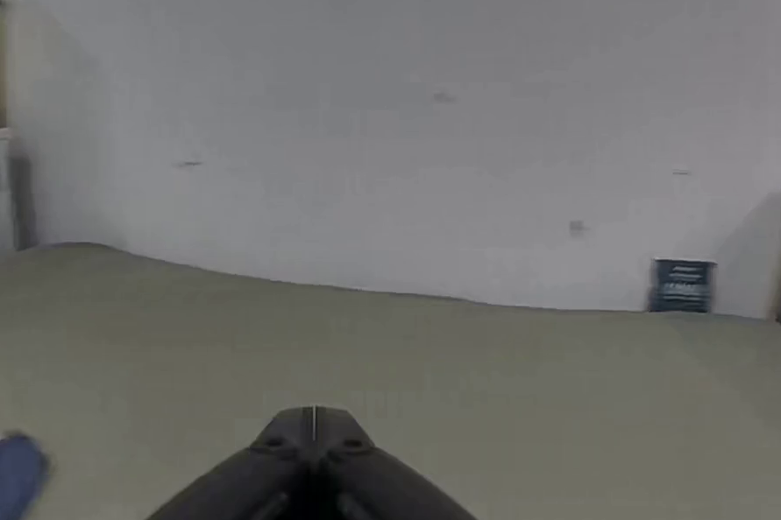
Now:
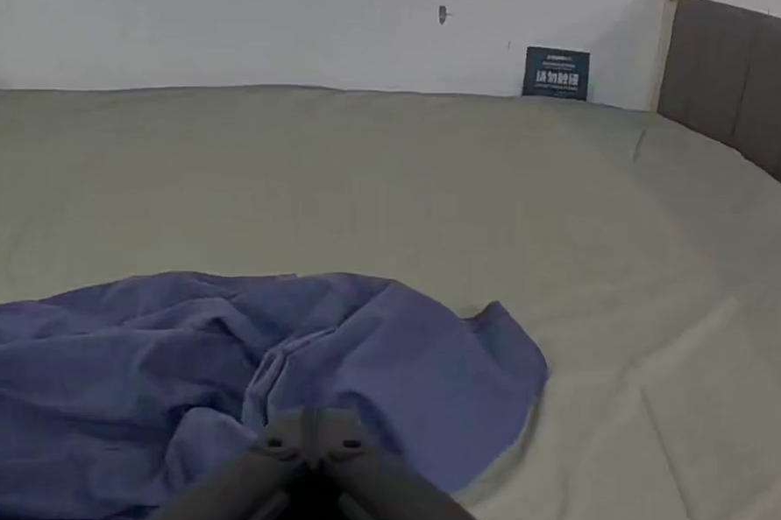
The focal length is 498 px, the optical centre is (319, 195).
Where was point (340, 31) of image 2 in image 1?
[478, 243]
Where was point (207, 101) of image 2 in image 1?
[347, 310]
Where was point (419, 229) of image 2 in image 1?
[578, 491]
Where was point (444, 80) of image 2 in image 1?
[574, 292]
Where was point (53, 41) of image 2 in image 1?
[187, 217]
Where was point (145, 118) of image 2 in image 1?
[288, 325]
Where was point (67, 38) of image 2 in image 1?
[201, 217]
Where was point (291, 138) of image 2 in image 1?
[441, 371]
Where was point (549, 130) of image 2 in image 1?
[679, 355]
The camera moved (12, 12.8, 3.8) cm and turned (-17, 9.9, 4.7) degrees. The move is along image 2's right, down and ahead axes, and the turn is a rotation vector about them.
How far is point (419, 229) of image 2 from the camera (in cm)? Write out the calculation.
In image 1: (578, 491)
Lens distortion: too large to triangulate
Depth by eye ≈ 55.2 cm
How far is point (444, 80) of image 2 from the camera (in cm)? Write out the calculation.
In image 1: (574, 292)
Lens distortion: too large to triangulate
Depth by eye ≈ 115.6 cm
